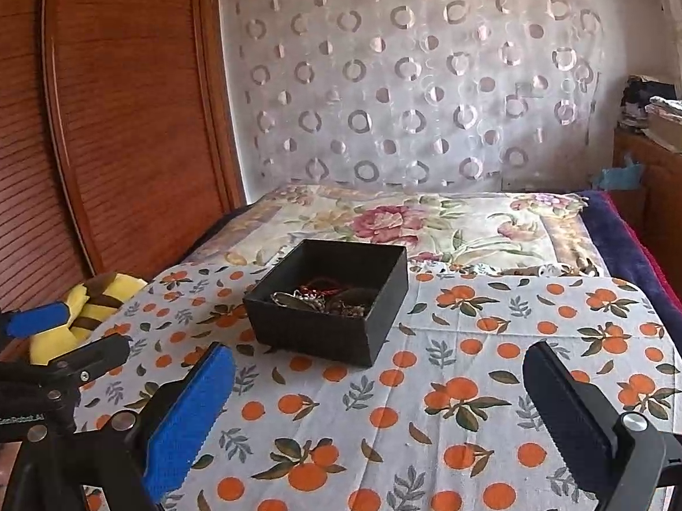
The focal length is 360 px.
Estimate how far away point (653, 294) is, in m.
0.725
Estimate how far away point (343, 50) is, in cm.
191.6
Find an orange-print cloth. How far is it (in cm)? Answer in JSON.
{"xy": [414, 479], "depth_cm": 20.1}
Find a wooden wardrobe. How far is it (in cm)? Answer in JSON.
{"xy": [106, 67], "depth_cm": 71.4}
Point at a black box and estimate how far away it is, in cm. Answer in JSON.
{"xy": [353, 341], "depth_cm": 29.1}
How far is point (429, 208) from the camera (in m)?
1.328
